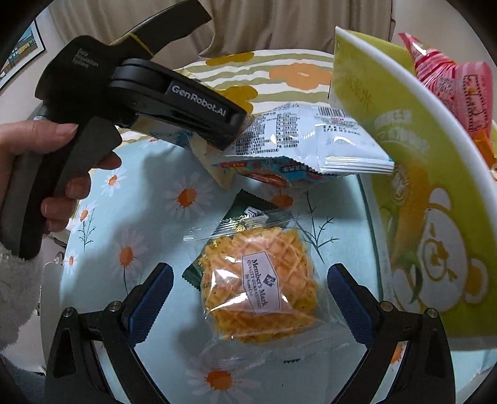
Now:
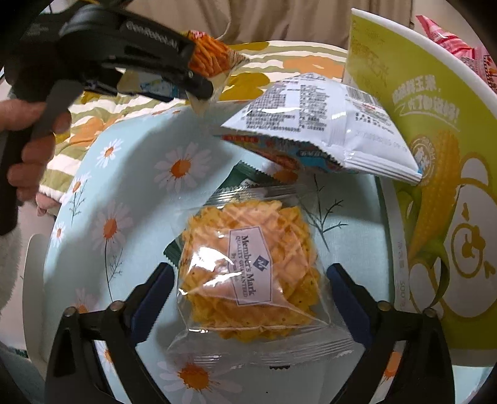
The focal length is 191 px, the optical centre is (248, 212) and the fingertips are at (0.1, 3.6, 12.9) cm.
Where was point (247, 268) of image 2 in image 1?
[259, 285]
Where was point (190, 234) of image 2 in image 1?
[208, 261]
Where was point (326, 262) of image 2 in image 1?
[321, 272]
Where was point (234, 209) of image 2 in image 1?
[243, 237]
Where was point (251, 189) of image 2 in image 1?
[254, 217]
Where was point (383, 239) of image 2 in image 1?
[371, 248]
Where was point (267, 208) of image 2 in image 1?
[270, 234]
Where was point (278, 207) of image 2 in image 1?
[279, 232]
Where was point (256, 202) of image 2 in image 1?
[261, 229]
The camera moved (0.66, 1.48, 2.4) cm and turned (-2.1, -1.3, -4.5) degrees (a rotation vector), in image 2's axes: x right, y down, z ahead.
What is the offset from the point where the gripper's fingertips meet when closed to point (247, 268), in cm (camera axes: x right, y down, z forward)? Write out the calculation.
Same point in image 1: (259, 285)
Lens distortion: small
With the camera's turn undone = (259, 285) rotated by (2.1, 1.3, 4.5) degrees = (258, 278)
Disparity in x = 258 - 247 = 11 px
Pixels from centre = 258 - 248 = 10 px
Depth = (focal length * move right - pixels from centre * move ahead) / disparity = (191 * 0.66 - 10 * 2.4) / 11 = (126.06 - 24) / 11 = 102.06 / 11 = 9.3 cm
Right of the camera = (x - centre x) * depth / focal length = (247 - 248) * 9.3 / 191 = 0.0 cm
Down from the camera = (y - centre y) * depth / focal length = (268 - 212) * 9.3 / 191 = 2.7 cm
Offset = (right, down, depth) - fingertips = (0.0, 2.7, 9.3) - (0.1, 3.6, 12.9) = (-0.1, -0.9, -3.6) cm
Is that point where the fingertips would close? maybe
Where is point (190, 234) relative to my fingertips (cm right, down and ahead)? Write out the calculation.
Same point in image 1: (208, 261)
Lens distortion: small
With the camera's turn undone = (208, 261) rotated by (2.1, 1.3, 4.5) degrees = (209, 250)
Disparity in x = 209 - 190 = 19 px
Pixels from centre = 209 - 248 = -39 px
Depth = (focal length * move right - pixels from centre * move ahead) / disparity = (191 * 0.66 - (-39) * 2.4) / 19 = (126.06 - (-93.6)) / 19 = 219.66 / 19 = 11.6 cm
Right of the camera ~ -3.7 cm
Down from the camera ~ 1.4 cm
Offset = (right, down, depth) - fingertips = (-3.7, 1.4, 11.6) - (0.1, 3.6, 12.9) = (-3.8, -2.2, -1.3) cm
Is that point where the fingertips would close? no
